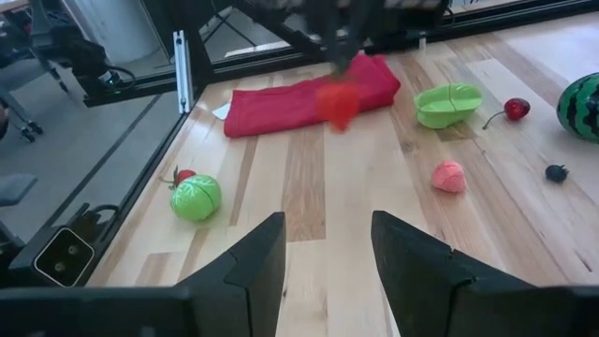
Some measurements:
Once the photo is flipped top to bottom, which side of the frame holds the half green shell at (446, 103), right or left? Right
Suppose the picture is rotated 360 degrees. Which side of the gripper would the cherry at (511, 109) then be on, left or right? Right
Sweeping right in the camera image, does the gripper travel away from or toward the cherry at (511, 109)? Toward
